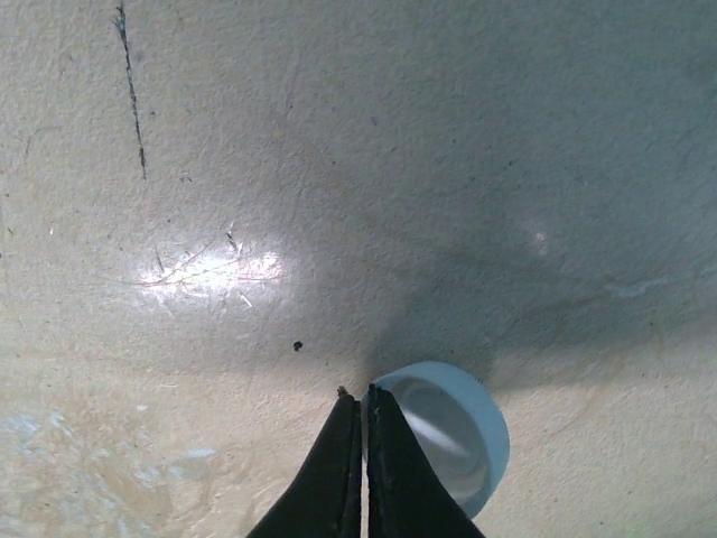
Taken left-right from the claw, the white cap is located 1.9 centimetres right.
According to the wrist camera, the white cap sits relative to the claw's center line at 0.9 centimetres down.
